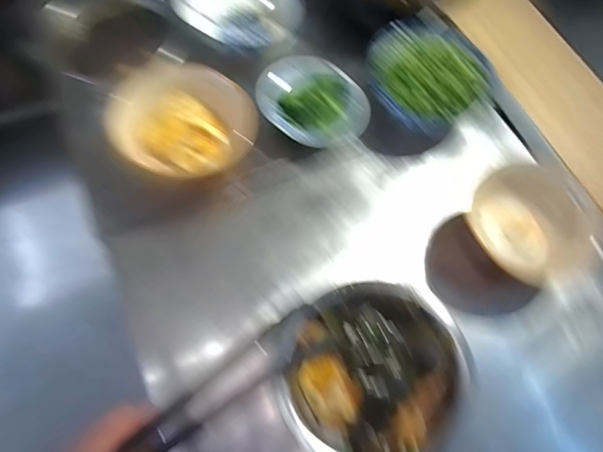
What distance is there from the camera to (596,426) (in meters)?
0.573

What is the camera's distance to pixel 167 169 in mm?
655

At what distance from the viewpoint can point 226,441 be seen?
656 mm

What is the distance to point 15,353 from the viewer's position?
136.4 centimetres

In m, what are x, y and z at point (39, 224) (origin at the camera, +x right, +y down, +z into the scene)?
(-0.912, -0.003, 1.468)

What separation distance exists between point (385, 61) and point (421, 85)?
0.076 metres

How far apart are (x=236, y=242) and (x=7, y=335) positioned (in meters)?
1.139

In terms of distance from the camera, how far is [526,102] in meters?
0.870

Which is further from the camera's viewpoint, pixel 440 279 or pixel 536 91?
pixel 536 91

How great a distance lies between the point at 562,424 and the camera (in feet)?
1.896

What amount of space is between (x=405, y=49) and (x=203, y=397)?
0.673 m

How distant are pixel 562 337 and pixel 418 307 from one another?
24.3cm

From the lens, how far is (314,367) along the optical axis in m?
0.565

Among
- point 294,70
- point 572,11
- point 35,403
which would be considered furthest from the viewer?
point 572,11

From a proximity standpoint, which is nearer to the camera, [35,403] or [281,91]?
[281,91]

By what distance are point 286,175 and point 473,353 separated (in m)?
0.413

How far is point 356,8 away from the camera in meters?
0.890

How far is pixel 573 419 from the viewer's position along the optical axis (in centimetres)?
58.0

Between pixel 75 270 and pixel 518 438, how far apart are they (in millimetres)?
1410

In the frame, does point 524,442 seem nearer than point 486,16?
Yes

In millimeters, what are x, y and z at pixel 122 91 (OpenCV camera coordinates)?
(-284, -213, 679)

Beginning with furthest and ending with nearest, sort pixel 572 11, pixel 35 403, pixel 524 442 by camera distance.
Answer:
pixel 572 11 → pixel 35 403 → pixel 524 442

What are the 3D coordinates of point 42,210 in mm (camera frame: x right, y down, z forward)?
(-903, -54, 1470)
